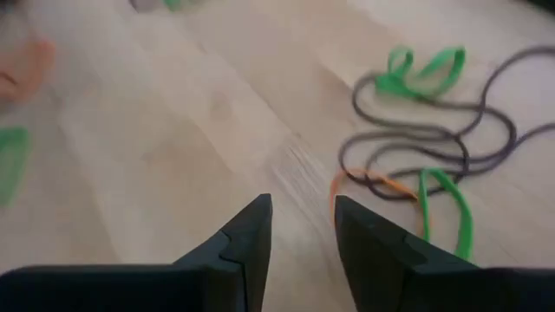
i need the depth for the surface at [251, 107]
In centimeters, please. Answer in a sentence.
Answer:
The z-distance from the camera to the surface at [251, 107] is 19.7 cm.
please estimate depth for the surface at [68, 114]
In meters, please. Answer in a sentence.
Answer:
The surface at [68, 114] lies at roughly 0.244 m from the camera.
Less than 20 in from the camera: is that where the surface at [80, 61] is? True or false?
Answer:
true
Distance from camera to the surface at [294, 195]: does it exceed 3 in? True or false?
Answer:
true
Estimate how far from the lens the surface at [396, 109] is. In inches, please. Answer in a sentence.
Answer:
The surface at [396, 109] has a depth from the camera of 6.7 in.
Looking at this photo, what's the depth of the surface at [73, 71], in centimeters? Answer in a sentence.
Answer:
The z-distance from the camera to the surface at [73, 71] is 26.3 cm.
